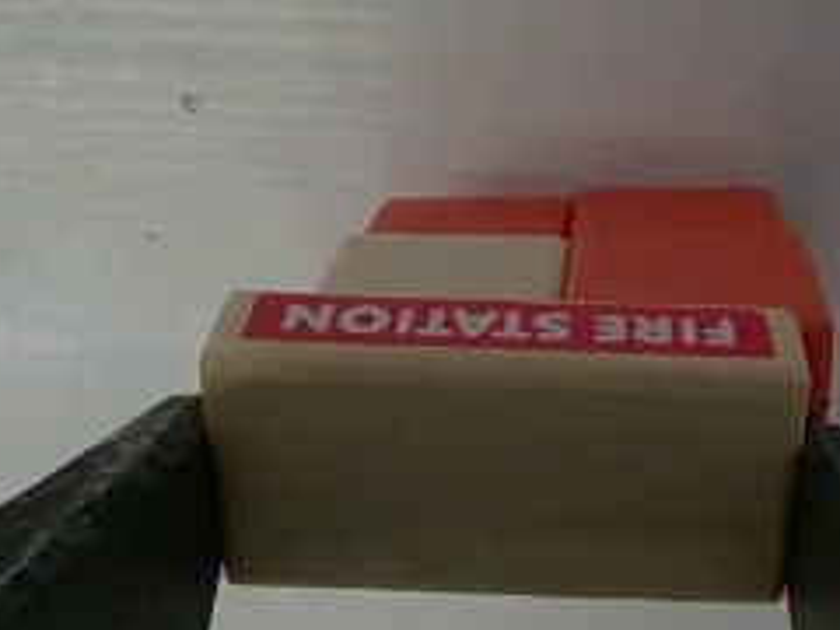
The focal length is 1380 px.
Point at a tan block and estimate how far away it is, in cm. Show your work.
Pixel: (540, 449)
Edge pixels: (212, 436), (796, 456)
Size in the image = sqrt((796 - 212)^2 + (456 - 436)^2) = 584 px
True size ≈ 5.8 cm
Distance from the camera = focal length * true size / size in the image = 1380 * 5.8 / 584 = 13.7 cm
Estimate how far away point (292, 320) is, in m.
0.14
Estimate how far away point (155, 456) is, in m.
0.13
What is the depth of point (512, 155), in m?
0.20
